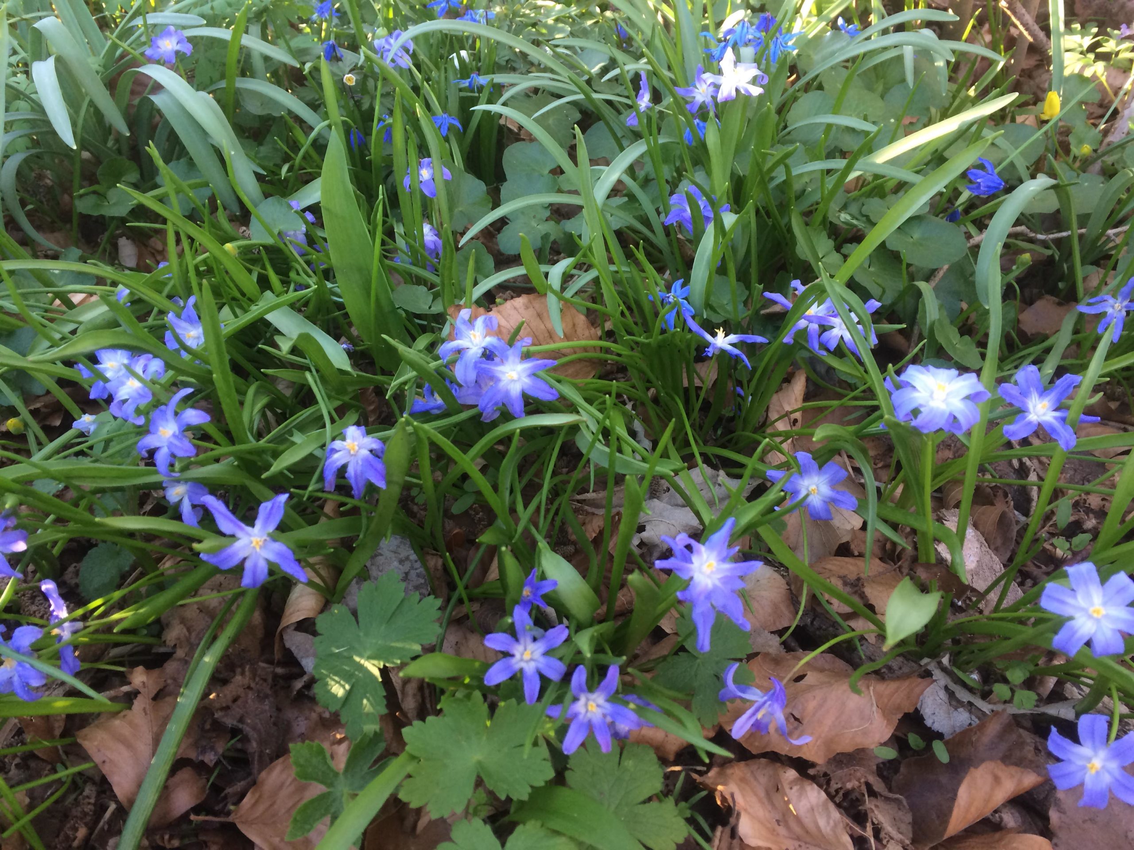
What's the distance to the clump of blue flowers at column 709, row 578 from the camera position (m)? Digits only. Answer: 0.272
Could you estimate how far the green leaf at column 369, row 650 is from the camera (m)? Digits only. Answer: 0.304
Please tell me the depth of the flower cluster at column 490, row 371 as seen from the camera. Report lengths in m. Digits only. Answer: 0.311
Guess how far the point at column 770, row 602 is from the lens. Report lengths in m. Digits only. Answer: 0.361
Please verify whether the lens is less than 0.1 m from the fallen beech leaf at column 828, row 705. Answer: no
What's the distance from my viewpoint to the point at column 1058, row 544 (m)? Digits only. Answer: 0.391
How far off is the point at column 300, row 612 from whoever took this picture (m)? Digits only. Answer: 0.355
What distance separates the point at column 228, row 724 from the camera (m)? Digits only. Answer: 0.338
